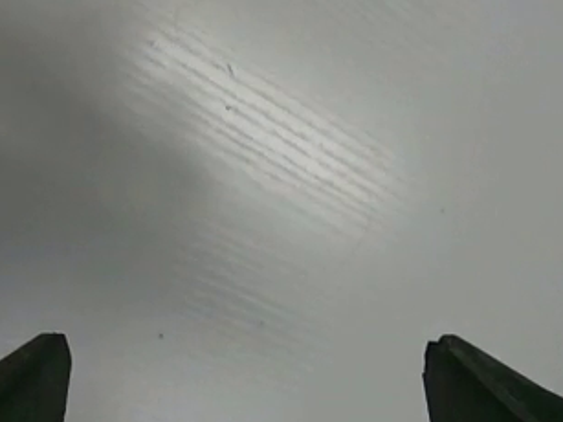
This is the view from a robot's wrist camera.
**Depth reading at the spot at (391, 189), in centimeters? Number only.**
30

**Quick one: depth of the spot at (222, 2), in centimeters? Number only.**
27

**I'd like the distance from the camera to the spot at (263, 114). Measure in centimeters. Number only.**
28

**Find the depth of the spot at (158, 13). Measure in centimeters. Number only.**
26

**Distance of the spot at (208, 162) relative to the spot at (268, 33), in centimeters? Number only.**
5

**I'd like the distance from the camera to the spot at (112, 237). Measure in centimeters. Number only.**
28

